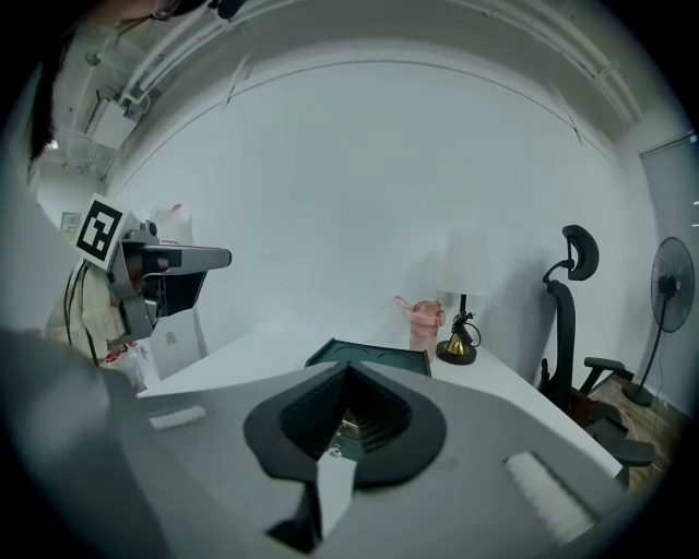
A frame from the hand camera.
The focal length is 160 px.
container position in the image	(x=376, y=354)
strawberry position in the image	not in frame
